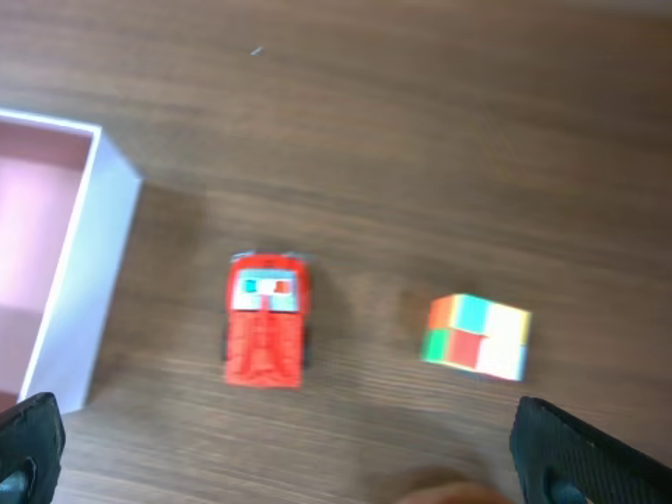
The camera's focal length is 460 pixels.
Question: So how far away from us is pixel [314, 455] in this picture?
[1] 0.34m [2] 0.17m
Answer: 1

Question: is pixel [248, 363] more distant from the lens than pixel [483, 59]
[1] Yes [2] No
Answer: 2

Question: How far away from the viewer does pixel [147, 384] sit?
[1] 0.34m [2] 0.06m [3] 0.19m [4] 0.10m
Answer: 1

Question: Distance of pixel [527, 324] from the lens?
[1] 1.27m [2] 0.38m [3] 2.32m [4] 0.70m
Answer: 2

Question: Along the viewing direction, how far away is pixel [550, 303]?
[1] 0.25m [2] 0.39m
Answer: 2

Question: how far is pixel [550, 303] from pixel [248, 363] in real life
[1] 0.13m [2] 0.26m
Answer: 2

